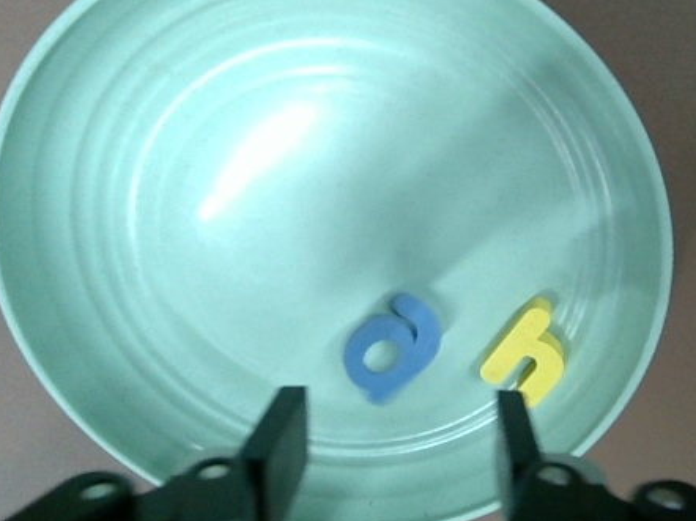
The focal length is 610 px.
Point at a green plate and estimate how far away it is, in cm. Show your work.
Pixel: (288, 123)
Opposite edges: (3, 104), (654, 346)
Apparent span = sqrt((654 - 3)^2 + (346 - 104)^2) = 695 px
Real span ≈ 19.3 cm
Distance from the camera = focal length * real span / apparent span = 610 * 19.3 / 695 = 16.9 cm
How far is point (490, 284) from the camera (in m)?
0.202
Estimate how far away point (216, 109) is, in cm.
18.2
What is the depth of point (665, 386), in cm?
22.3
